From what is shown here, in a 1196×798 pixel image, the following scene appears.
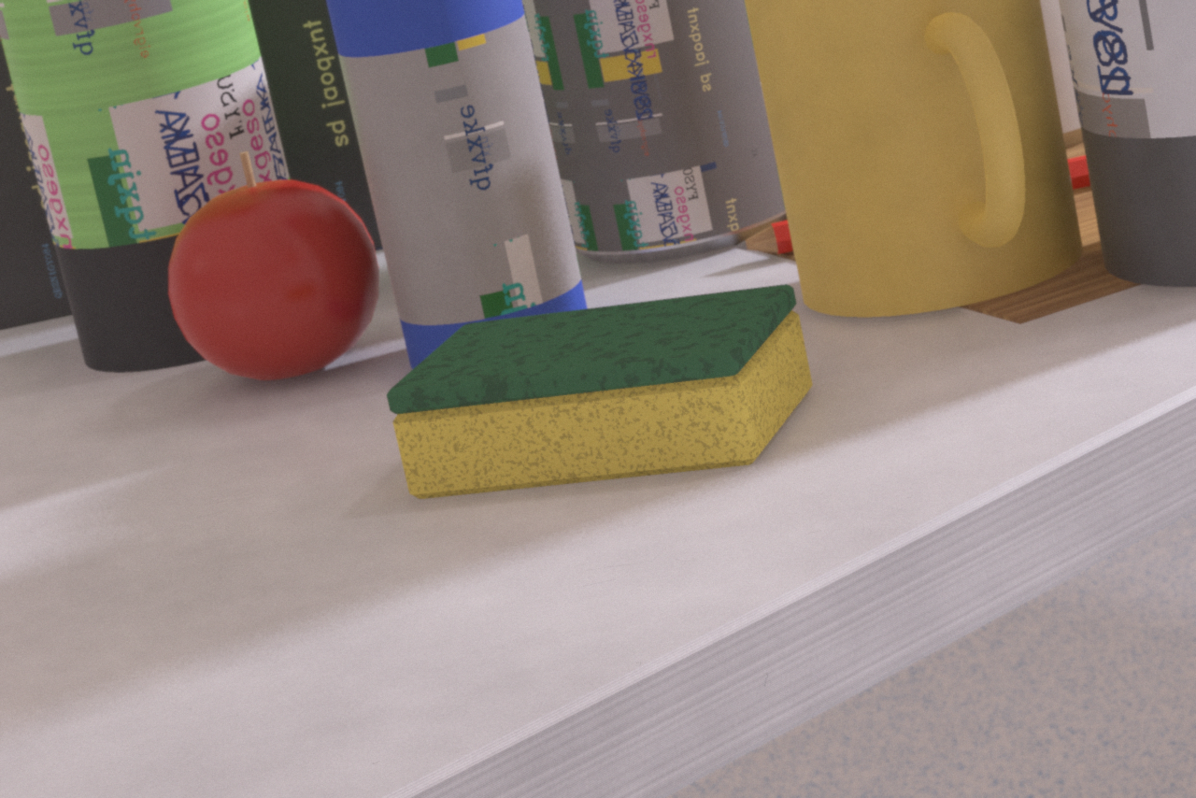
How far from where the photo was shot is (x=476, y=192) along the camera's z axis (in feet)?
2.988

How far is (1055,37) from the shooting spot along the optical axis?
1.026 meters

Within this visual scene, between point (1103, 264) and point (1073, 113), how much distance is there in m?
0.151

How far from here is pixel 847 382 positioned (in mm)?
838

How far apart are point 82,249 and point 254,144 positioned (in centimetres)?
6.2

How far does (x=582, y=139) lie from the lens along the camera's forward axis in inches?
39.38

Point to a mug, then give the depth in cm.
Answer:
[916, 149], 87.1 cm

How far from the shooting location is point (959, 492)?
2.406ft

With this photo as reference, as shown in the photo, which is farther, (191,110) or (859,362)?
(191,110)

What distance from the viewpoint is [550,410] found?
795mm

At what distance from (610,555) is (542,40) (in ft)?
0.970

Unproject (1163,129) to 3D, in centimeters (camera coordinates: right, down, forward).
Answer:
(14.4, -6.9, 84.2)

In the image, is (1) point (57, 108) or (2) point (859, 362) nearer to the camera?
(2) point (859, 362)

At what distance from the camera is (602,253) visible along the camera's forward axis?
1.011 metres

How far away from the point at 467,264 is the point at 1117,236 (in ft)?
0.588

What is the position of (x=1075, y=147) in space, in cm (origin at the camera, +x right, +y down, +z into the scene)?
(15.0, -7.9, 103.8)

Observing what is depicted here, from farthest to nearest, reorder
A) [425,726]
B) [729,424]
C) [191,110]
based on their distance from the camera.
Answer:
[191,110], [729,424], [425,726]

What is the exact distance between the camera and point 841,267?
0.891 metres
